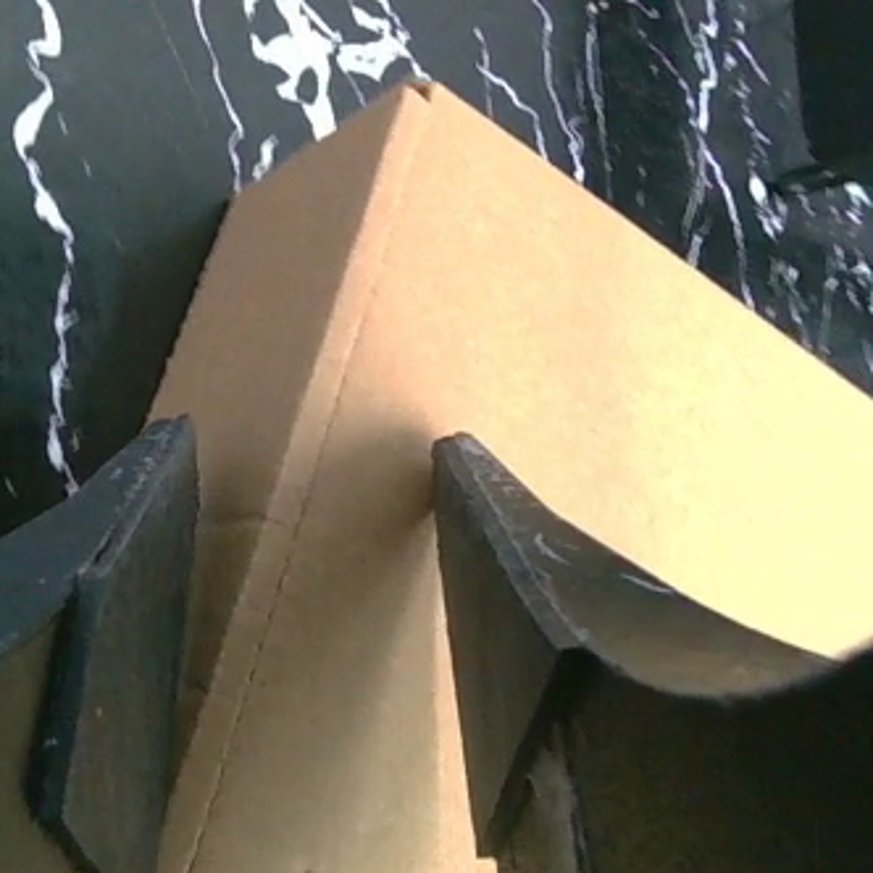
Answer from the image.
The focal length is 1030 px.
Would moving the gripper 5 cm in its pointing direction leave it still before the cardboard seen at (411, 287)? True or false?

False

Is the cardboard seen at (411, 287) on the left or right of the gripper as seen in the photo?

Right

